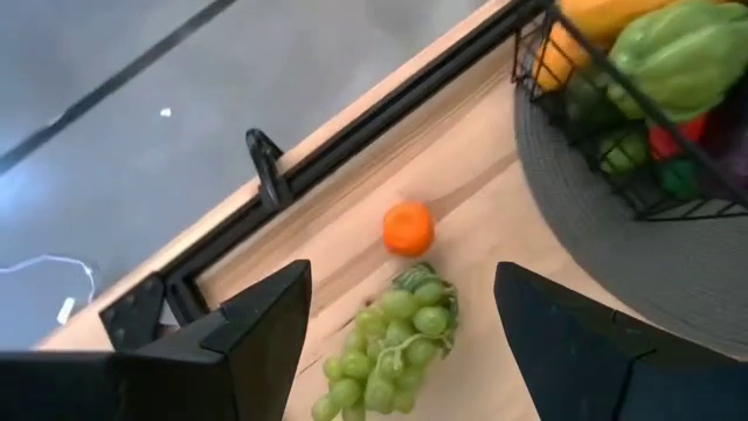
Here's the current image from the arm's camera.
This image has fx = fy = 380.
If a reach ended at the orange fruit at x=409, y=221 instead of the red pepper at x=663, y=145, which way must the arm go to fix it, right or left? right
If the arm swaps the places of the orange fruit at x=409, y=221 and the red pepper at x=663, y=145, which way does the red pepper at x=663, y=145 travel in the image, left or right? left
